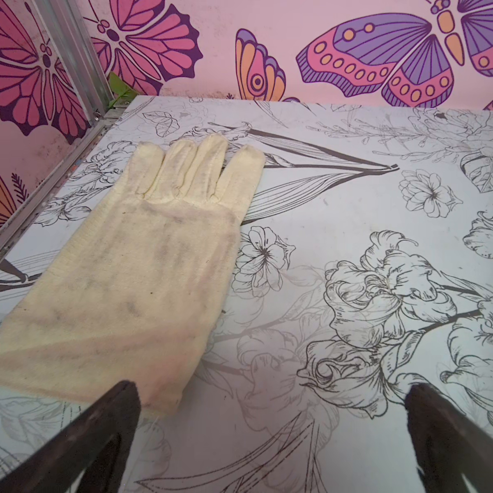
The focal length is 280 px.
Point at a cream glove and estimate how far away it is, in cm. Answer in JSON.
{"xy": [131, 273], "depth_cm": 20.1}
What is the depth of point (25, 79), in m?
0.32
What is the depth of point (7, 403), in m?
0.15
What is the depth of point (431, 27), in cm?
33.4
